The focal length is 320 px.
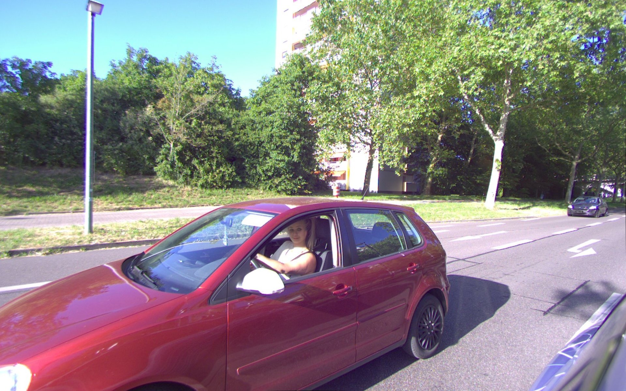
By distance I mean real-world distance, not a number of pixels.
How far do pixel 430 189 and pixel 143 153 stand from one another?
28.6 metres

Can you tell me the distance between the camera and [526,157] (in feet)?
160

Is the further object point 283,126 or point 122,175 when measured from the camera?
point 283,126

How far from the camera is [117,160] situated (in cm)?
1835

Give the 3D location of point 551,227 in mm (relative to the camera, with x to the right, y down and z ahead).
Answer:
(10742, 1537, 14351)

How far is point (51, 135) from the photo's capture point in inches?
698

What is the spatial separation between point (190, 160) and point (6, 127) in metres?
8.78

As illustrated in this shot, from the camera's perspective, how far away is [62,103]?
20532mm

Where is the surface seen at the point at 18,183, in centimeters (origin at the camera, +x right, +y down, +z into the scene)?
(-1397, -40, 1557)

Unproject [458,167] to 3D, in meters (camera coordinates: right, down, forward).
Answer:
(18.04, -2.77, 39.12)

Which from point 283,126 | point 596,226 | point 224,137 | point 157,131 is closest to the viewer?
point 596,226

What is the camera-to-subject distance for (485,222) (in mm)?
16320

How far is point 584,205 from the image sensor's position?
74.3 ft

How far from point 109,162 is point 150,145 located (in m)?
2.35

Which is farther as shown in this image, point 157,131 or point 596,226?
point 157,131

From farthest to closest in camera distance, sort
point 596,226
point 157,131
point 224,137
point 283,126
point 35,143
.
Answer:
point 283,126 > point 224,137 > point 157,131 > point 35,143 > point 596,226

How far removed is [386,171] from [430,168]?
10881 millimetres

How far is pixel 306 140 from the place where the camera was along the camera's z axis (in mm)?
23733

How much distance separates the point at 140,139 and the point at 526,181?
170 ft

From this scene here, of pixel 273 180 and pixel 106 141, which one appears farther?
pixel 273 180

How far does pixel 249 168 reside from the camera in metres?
22.0

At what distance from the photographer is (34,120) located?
1727cm

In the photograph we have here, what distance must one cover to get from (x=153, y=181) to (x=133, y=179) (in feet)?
3.49
